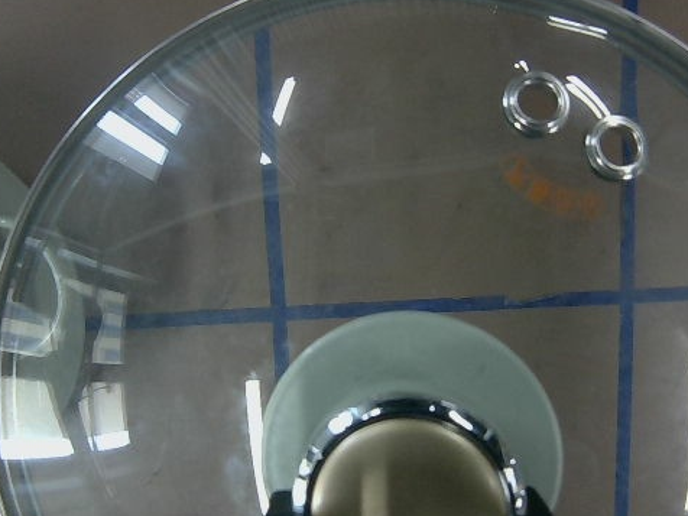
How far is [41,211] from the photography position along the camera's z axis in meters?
0.19

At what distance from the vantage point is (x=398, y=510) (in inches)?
5.09

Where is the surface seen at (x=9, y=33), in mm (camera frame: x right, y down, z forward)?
(-211, -141, 430)

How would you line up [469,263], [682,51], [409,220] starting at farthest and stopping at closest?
[469,263]
[409,220]
[682,51]

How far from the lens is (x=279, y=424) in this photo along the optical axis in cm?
15.2

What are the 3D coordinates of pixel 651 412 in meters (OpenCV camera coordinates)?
(0.210, 0.106, 0.455)

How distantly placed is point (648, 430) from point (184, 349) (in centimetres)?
31.6

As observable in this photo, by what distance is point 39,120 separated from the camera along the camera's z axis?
0.44 meters

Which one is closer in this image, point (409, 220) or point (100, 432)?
point (100, 432)

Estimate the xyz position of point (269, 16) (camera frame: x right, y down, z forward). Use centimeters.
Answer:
(-2.0, -6.6, 18.7)

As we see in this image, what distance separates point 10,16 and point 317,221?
232mm

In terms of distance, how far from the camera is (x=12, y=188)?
0.38 metres

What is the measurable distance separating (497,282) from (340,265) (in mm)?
105

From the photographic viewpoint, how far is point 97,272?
0.700 feet

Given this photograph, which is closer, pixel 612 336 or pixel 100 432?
pixel 100 432

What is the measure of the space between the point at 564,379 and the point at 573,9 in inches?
12.60

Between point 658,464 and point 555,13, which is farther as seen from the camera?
point 658,464

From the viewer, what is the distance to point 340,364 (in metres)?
0.15

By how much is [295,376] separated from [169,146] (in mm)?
91

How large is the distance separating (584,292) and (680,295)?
0.06 metres

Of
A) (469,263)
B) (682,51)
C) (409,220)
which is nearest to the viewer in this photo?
(682,51)

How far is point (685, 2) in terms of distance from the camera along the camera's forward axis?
1.419ft

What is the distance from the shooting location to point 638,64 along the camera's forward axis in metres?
0.19
